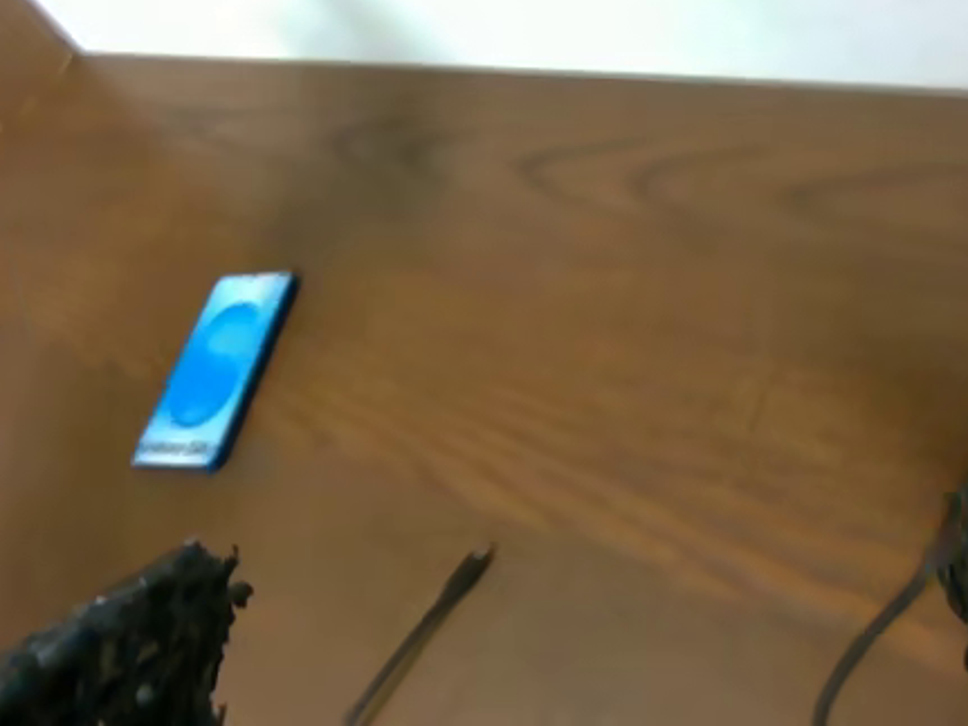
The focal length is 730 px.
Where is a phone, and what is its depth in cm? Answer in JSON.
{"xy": [194, 423], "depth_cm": 48.8}
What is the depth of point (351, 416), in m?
0.465
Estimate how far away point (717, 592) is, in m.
0.343
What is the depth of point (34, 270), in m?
0.664
